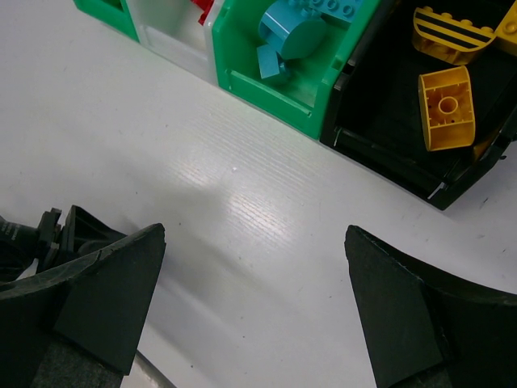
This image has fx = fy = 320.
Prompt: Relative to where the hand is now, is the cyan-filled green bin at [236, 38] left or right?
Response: left

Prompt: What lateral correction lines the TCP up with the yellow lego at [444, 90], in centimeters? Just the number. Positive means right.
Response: 14.2

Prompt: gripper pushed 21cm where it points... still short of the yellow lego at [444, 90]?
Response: No.

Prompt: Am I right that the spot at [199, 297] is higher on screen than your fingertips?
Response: No.

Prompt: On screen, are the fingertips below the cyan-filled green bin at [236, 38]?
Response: Yes.

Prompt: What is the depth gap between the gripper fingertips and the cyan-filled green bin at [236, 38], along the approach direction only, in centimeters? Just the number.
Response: 21.1

